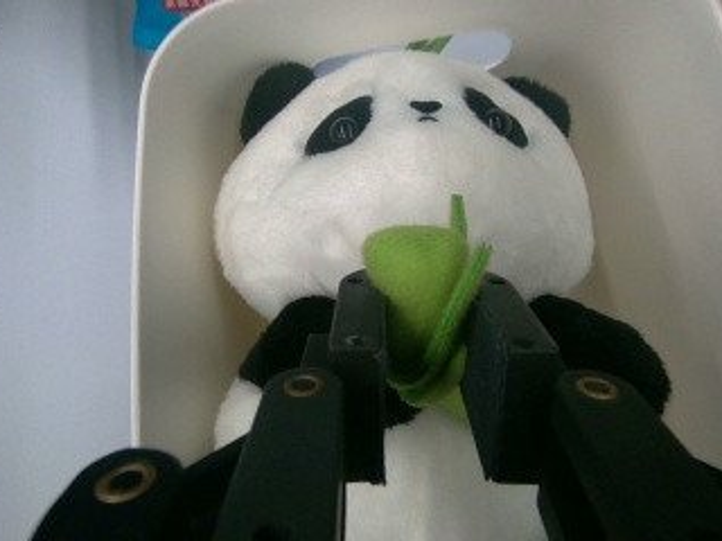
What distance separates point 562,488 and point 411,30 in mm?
170

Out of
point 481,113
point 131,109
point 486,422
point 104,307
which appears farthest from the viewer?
point 131,109

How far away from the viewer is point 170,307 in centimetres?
15.5

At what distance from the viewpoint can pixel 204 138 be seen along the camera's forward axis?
0.607 feet

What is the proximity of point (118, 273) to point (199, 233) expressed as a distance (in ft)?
0.546

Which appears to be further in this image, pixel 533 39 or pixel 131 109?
pixel 131 109

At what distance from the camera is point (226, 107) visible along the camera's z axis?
0.193m

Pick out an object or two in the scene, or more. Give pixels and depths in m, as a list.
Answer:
- panda (400, 170): 0.124 m
- green felt leaf (416, 264): 0.092 m

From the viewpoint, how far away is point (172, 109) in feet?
0.555

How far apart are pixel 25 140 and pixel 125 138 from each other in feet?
0.241

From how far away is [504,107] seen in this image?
0.521ft

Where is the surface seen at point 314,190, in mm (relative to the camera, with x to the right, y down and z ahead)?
(-12, -22, 133)

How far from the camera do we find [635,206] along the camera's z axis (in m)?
0.196

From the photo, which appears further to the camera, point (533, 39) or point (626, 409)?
point (533, 39)

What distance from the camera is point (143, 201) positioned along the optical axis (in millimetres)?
151

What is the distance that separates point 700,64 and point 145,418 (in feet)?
0.641

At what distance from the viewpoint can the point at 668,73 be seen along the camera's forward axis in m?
0.162

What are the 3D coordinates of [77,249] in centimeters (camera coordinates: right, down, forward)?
(-18.2, -1.4, 31.8)
